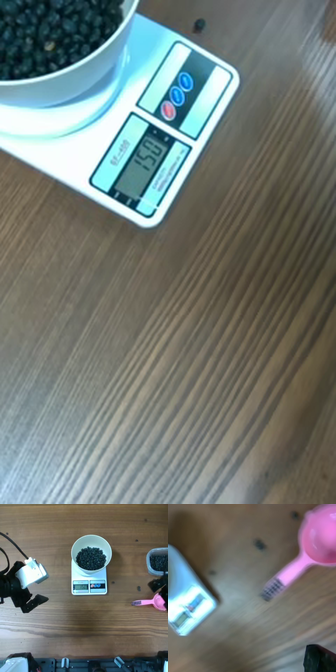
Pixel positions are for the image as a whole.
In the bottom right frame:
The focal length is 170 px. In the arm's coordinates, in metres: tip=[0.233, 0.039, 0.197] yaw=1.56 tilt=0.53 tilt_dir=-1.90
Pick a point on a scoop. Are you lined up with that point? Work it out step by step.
Scoop: pixel (333, 534)
Spot straight below the gripper: (290, 583)
Gap right in the picture ≈ 0.045 m
Gap up in the picture ≈ 0.070 m
Picture right, in the arm's axes = (cos(yaw), sin(yaw)) = (cos(1.56), sin(1.56)) = (0.011, 1.000)
Picture up, in the arm's axes = (-sin(yaw), cos(yaw)) = (-1.000, 0.011)
Move = gap right * picture right + gap up * picture up = 0.045 * (0.011, 1.000) + 0.070 * (-1.000, 0.011) = (-0.070, 0.046) m
Target = tip + move = (0.233, 0.039) + (-0.070, 0.046) = (0.163, 0.085) m
Length of the move = sqrt((-0.070)^2 + 0.046^2) = 0.084 m
Lined up (within 0.02 m)? 0.084 >= 0.02, so no
